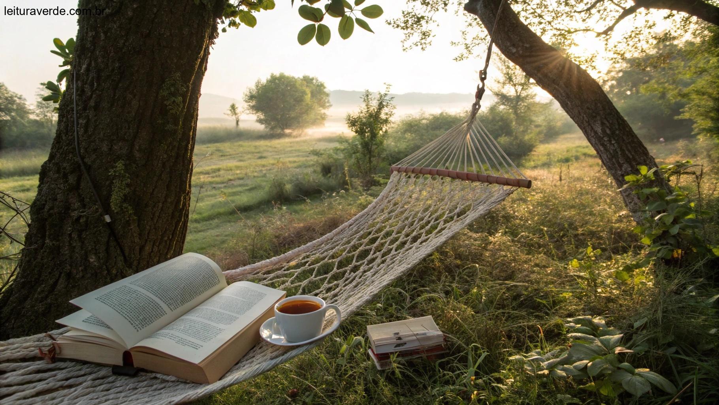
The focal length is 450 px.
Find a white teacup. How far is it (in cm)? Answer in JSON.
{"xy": [303, 320], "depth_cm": 77.9}
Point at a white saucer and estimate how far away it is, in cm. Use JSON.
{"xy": [279, 339], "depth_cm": 80.9}
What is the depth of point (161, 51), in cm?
99.2
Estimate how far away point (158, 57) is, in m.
0.990
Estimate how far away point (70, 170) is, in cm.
96.1
